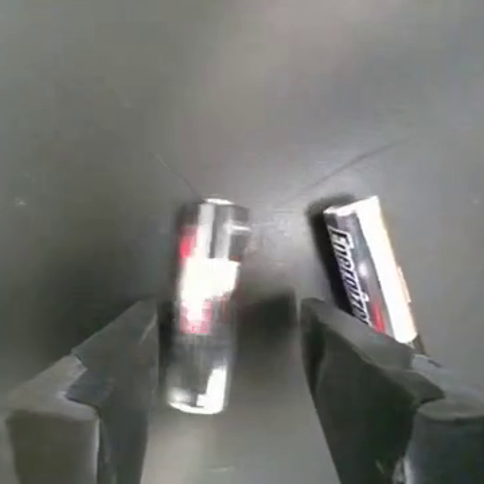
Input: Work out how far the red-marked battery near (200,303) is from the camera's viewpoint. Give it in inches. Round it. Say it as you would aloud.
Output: four inches
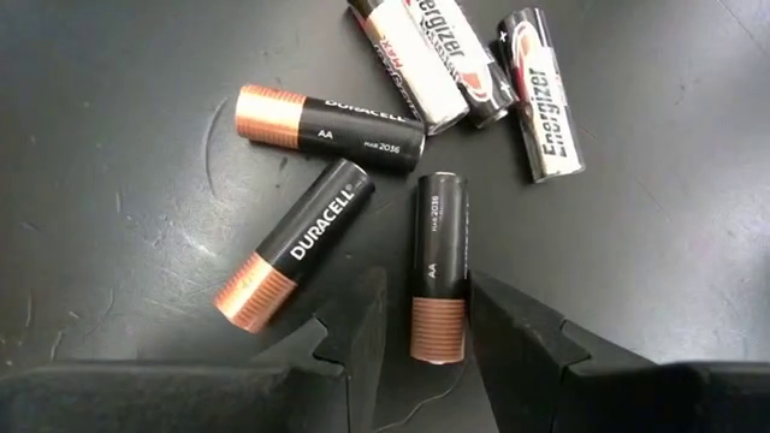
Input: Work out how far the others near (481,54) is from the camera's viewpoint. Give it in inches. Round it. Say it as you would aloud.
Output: five inches
